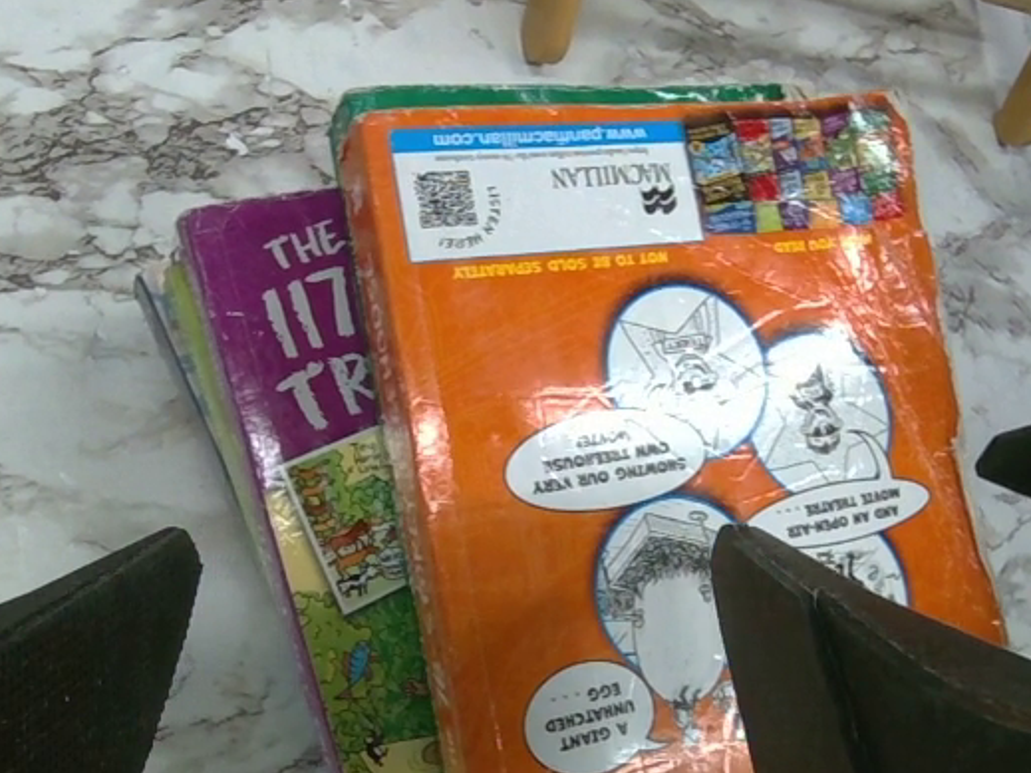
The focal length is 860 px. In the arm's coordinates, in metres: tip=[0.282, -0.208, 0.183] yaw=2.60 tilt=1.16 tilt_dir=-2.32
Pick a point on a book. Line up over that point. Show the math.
Book: at (646, 273)
Where the gripper would land: (395, 560)
Error right in the image ≈ 0.047 m
Error up in the image ≈ 0.061 m
Image right, in the arm's axes = (cos(yaw), sin(yaw)) = (cos(2.60), sin(2.60)) = (-0.857, 0.516)
Image up, in the arm's axes = (-sin(yaw), cos(yaw)) = (-0.516, -0.857)
Move = error right × image right + error up × image up = 0.047 × (-0.857, 0.516) + 0.061 × (-0.516, -0.857) = (-0.072, -0.028) m
Goal = tip + move = (0.282, -0.208) + (-0.072, -0.028) = (0.210, -0.236) m
Length of the move = √((-0.072)² + (-0.028)²) = 0.077 m
Lined up before moving (within 0.02 m)? 0.077 ≥ 0.02, so no
